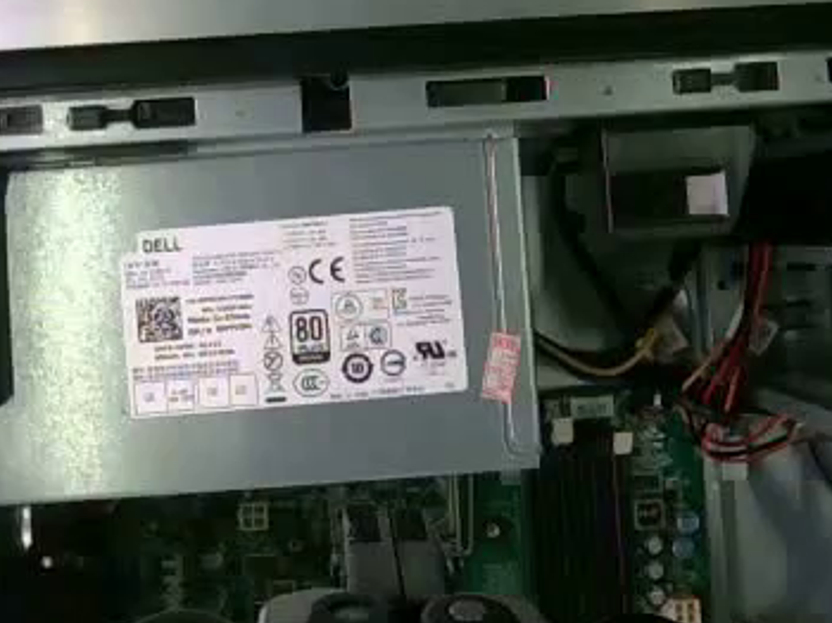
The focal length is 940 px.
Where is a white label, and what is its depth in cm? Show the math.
Pixel: (322, 307)
Edges: (125, 326), (459, 298)
Size in the image = sqrt((459 - 125)**2 + (326 - 298)**2) = 335 px
Actual size ~ 7.7 cm
Depth = focal length * actual size / size in the image = 940 * 7.7 / 335 = 21.6 cm
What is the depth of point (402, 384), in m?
0.216
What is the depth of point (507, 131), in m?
0.217
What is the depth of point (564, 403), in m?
0.355
